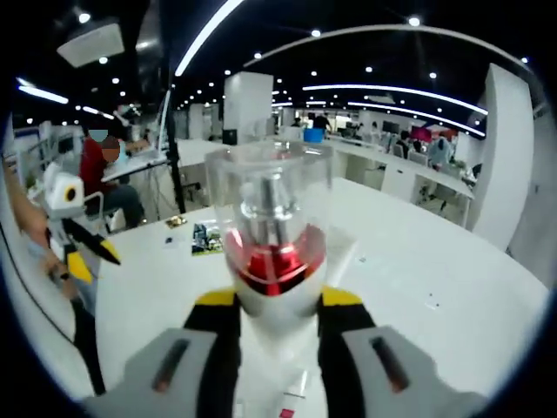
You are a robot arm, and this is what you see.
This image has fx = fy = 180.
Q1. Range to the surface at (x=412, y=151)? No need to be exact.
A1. roughly 2.6 metres

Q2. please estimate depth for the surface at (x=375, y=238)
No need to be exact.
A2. roughly 0.5 metres

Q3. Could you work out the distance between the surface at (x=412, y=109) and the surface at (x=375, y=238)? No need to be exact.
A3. roughly 6.6 metres

